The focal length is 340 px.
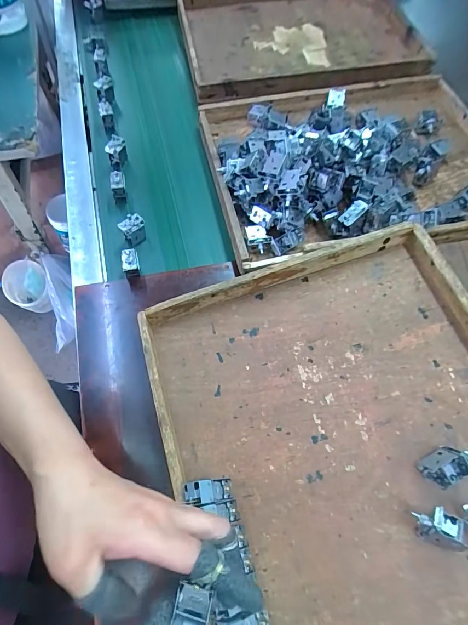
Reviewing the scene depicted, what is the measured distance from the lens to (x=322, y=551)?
0.342m

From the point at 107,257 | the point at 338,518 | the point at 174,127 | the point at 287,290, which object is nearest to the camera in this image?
the point at 338,518

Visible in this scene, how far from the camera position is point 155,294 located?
0.532m

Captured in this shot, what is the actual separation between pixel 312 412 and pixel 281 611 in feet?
0.697

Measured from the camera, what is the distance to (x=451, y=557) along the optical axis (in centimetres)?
33.4

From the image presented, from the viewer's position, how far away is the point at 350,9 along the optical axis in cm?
87.1

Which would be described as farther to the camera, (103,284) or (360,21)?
(360,21)

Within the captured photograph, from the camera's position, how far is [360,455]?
0.389 metres

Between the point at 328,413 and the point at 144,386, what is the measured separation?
23.5 centimetres

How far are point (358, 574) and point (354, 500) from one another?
70 mm

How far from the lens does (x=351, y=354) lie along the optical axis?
1.466ft

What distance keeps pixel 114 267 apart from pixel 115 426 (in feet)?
0.818

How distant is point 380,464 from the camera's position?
0.382 meters

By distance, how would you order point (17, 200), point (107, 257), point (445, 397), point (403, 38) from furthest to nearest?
point (403, 38) → point (17, 200) → point (107, 257) → point (445, 397)

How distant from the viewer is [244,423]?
41.4 centimetres

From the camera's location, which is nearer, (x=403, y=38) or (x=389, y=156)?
(x=389, y=156)

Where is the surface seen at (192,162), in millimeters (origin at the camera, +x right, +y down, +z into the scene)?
(-136, -443, 1124)

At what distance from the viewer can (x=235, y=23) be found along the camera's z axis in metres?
0.834

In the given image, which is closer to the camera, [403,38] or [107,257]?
[107,257]

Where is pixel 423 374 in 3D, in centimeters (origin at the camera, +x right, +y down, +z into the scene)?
(22.2, 7.8, 42.3)

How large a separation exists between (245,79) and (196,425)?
0.688 metres

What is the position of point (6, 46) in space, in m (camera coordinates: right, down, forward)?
(-0.487, -0.550, 0.775)

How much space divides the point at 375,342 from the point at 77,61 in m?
0.887
